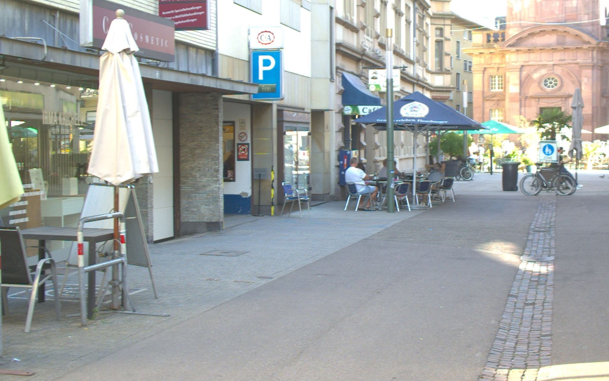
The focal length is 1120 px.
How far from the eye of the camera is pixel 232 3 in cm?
2157

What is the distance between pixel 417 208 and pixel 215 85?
40.2 feet

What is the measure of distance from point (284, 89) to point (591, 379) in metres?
15.8

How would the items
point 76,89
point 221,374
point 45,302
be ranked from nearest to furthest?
1. point 221,374
2. point 45,302
3. point 76,89

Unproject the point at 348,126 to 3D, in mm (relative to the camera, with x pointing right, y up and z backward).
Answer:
(1271, 1851, -32711)

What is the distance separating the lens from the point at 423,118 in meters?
28.0

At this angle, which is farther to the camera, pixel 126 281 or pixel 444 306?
pixel 126 281

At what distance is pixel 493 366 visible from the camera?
27.6ft

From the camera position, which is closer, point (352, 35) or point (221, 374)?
point (221, 374)

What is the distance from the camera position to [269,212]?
83.9ft

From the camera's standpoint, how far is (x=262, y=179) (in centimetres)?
2562

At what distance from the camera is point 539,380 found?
789 centimetres

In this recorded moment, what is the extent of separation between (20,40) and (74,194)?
343 cm

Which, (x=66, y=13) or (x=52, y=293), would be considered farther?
(x=66, y=13)

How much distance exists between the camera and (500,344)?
30.5 feet

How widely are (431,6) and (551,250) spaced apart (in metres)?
35.9

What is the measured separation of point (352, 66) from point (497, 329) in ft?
77.5

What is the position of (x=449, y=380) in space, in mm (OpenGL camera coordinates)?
(1003, -1304, -7747)

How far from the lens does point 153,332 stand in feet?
31.2

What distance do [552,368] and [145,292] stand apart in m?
5.05

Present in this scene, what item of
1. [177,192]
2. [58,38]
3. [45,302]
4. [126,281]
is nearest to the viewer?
[45,302]

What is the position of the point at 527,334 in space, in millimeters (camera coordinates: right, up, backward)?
(2001, -1275, -10044)

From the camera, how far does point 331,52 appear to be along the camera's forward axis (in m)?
29.6
